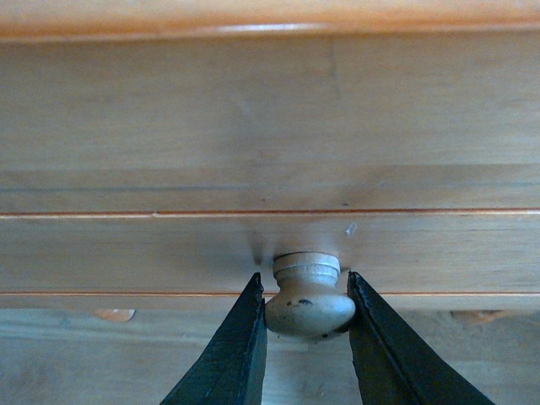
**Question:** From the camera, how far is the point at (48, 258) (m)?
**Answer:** Approx. 0.090 m

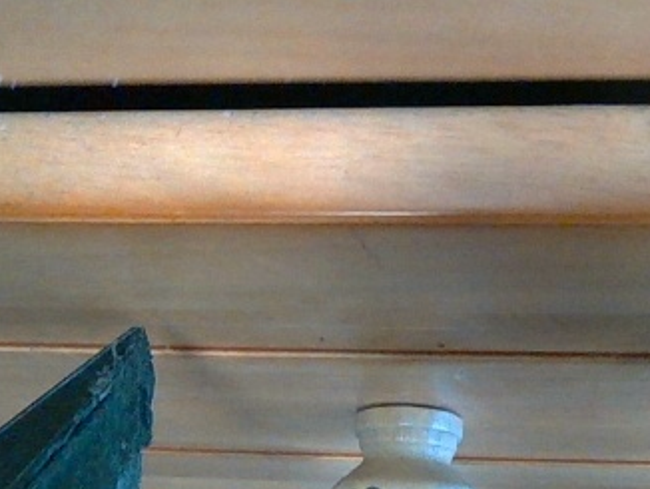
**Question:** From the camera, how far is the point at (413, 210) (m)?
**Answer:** Approx. 0.073 m

